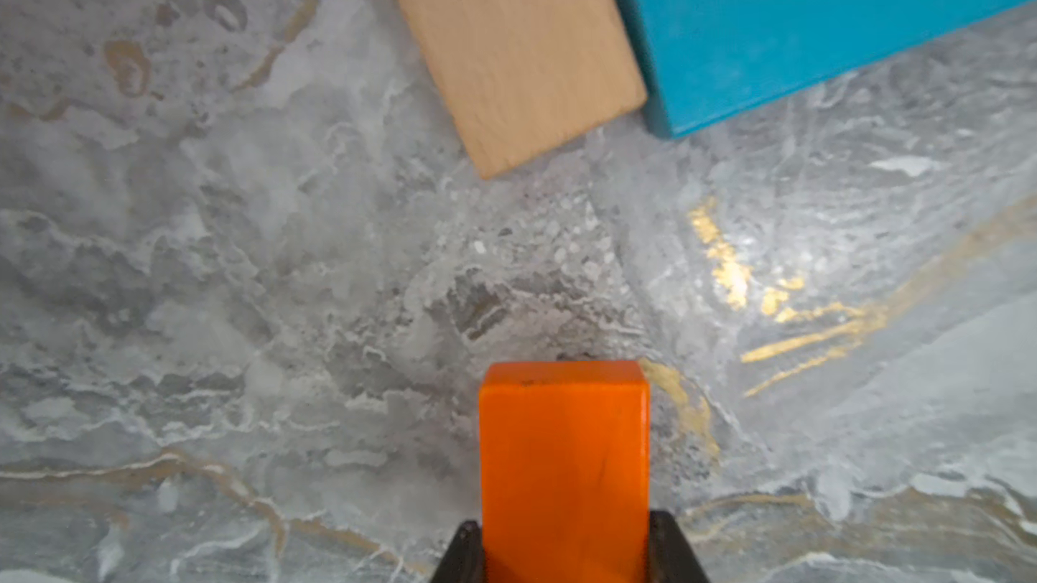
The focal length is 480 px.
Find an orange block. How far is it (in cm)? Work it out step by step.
Location: (564, 415)
Edges: (482, 522), (648, 522)
Size in pixels = 648 - 482 = 166 px
Actual size ≈ 2.8 cm
Depth = focal length × actual size / size in pixels = 480 × 2.8 / 166 = 8.1 cm
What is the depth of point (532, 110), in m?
0.09
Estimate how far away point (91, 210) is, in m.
0.10
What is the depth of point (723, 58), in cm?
8.2
